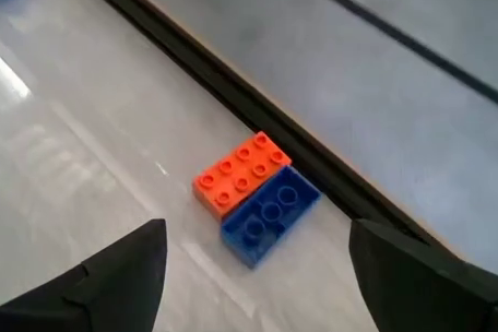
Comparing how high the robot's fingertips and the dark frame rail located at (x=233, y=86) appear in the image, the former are lower.
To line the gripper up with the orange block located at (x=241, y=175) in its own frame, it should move 0.4 centimetres to the right and 3.0 centimetres down.
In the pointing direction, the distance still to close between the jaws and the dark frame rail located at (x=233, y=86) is 20.4 centimetres.
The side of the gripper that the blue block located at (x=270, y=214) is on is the right.
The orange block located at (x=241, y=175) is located 13.7 centimetres from the end effector's fingertips.
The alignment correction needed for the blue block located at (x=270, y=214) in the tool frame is 2.2 centimetres to the right and 5.1 centimetres down.
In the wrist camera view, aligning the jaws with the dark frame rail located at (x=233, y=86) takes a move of 0.1 centimetres to the left and 2.2 centimetres up.
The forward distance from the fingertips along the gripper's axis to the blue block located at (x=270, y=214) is 11.8 centimetres.
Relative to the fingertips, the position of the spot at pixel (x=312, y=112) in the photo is higher.
